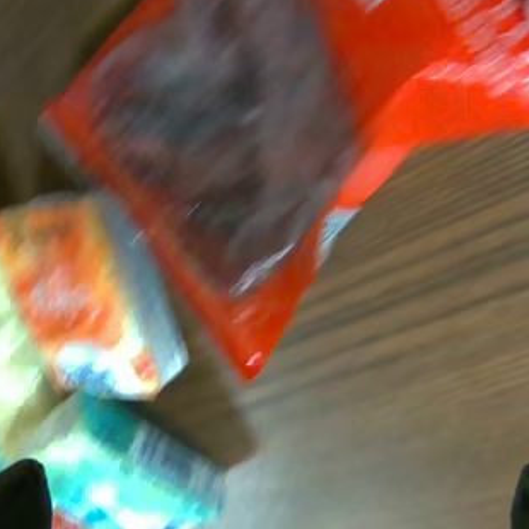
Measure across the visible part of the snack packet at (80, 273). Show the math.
Physical size: about 7.7 cm
Edge pixels: (47, 199), (136, 397)
Size in the image = sqrt((136 - 47)^2 + (397 - 199)^2) = 217 px
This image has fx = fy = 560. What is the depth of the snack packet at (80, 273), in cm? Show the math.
Depth = focal length * physical size / size in the image = 560 * 7.7 / 217 = 19.9 cm
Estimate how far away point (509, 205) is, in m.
0.159
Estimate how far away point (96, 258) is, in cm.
18.6
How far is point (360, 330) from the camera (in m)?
0.193
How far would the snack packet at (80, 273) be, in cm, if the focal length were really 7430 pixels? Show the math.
Depth = focal length * physical size / size in the image = 7430 * 7.7 / 217 = 263.6 cm
